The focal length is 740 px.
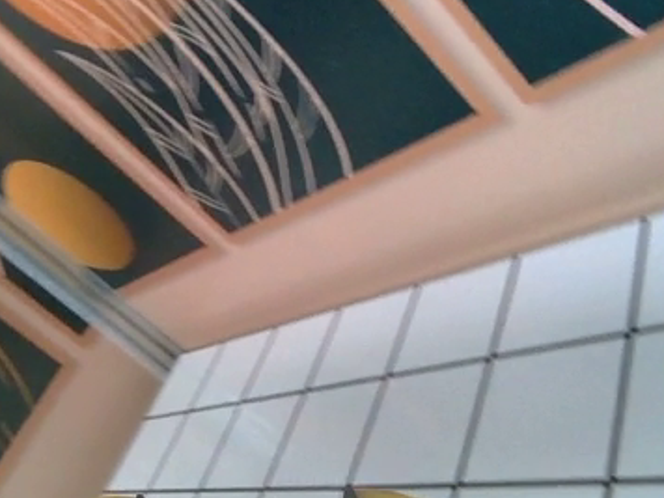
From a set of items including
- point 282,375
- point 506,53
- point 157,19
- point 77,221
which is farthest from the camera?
point 77,221

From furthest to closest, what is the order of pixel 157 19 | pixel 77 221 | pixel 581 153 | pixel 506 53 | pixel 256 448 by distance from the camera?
1. pixel 77 221
2. pixel 256 448
3. pixel 157 19
4. pixel 581 153
5. pixel 506 53

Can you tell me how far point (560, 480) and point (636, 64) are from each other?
25.6 cm

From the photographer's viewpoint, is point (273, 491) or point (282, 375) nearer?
point (273, 491)

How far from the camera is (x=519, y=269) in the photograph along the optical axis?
58.8 cm

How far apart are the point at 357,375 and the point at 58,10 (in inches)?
15.87

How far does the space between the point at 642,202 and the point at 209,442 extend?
44.7 centimetres

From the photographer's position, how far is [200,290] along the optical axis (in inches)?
33.71

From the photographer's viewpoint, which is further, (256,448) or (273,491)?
(256,448)

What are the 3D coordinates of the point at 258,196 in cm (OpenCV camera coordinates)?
(-7.1, -4.9, 69.7)

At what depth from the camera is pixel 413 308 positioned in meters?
0.651

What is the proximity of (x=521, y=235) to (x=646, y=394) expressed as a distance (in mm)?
199

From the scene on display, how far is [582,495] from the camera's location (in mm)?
416

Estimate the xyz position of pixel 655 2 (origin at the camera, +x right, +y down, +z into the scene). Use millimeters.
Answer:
(184, -142, 453)

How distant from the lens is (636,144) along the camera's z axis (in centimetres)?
52.4

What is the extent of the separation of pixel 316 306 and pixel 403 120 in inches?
10.17

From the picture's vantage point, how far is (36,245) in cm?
88.8

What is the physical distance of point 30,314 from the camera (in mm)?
882

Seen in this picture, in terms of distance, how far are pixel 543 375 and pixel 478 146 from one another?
17.7 cm

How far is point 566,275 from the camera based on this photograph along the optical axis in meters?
0.547

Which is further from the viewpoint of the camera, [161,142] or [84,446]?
[84,446]

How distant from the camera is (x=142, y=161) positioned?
71.6 cm

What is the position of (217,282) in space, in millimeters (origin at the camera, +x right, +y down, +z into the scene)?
(-131, 38, 830)
